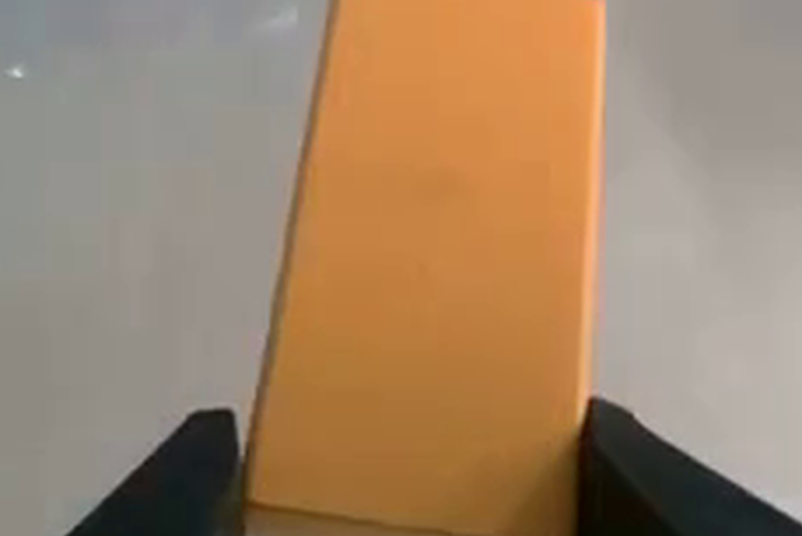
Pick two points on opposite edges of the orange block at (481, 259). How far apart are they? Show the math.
Actual size ≈ 2.9 cm
Endpoints: (288, 234), (594, 275)
Apparent size = √((594 − 288)² + (275 − 234)²) = 309 px
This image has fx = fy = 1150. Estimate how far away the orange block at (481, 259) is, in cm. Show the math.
Depth = focal length × actual size ÷ apparent size = 1150 × 2.9 ÷ 309 = 10.8 cm
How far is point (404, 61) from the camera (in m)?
0.115
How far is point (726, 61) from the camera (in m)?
0.196
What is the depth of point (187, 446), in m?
0.096
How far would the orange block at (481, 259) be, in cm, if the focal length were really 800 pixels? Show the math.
Depth = focal length × actual size ÷ apparent size = 800 × 2.9 ÷ 309 = 7.5 cm
